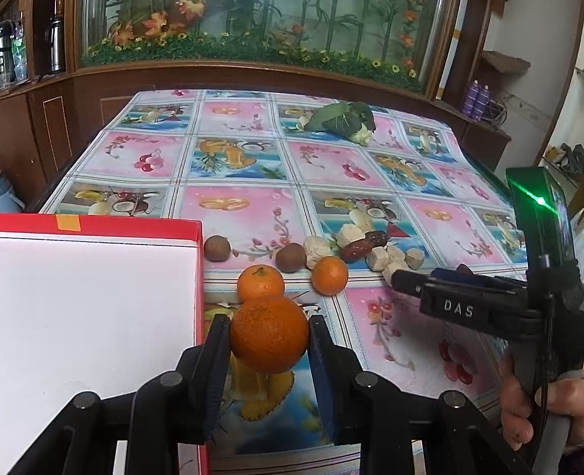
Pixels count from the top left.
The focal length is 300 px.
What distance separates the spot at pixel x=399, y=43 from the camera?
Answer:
122.9 centimetres
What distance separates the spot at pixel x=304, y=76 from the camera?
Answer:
118.5 centimetres
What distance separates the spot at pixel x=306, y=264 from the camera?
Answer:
25.6 centimetres
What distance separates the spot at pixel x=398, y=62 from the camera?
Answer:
128.0 centimetres
